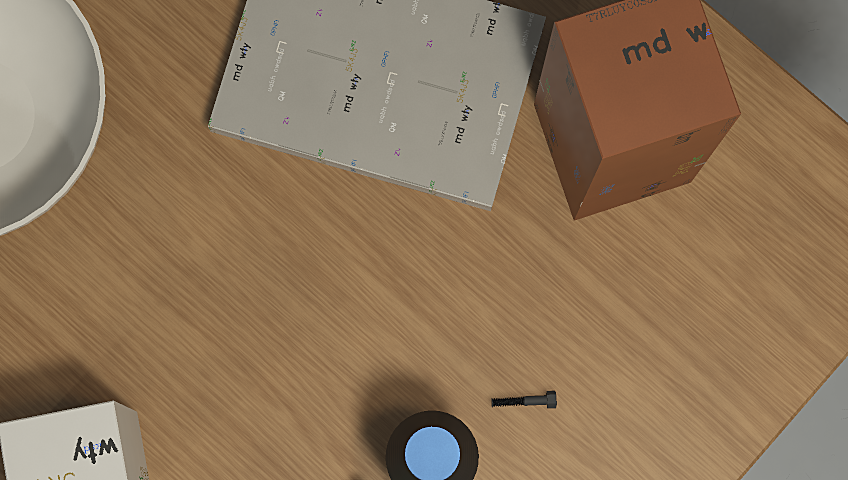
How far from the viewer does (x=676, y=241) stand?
1244 mm

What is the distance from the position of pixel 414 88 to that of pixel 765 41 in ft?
2.862

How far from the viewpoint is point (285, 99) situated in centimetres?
124.0

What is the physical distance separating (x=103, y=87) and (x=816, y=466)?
39.91 inches

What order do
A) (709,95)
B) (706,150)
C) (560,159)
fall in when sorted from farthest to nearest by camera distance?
(560,159) → (706,150) → (709,95)

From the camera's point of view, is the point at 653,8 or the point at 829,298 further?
the point at 829,298

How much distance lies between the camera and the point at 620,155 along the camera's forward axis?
1055mm

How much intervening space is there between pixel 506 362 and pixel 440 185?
0.115 m

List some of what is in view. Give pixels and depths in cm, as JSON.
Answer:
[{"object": "bottle", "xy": [432, 449], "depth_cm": 110.4}, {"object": "box", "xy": [632, 101], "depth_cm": 105.1}]

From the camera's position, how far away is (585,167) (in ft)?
3.670

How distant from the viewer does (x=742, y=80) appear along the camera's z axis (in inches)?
49.59

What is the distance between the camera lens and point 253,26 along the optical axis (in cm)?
124.7

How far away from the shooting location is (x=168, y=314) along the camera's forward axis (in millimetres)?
1237

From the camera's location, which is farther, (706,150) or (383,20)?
(383,20)

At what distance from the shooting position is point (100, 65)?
1195 mm

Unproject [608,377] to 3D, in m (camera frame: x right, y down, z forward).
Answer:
(0.113, 0.084, 1.232)

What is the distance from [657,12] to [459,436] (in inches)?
10.27

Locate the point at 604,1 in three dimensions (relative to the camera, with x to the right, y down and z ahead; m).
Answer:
(0.113, -0.150, 1.267)
